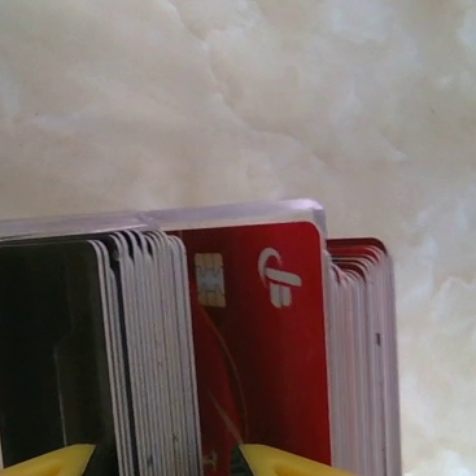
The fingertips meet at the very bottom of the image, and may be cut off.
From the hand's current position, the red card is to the right.
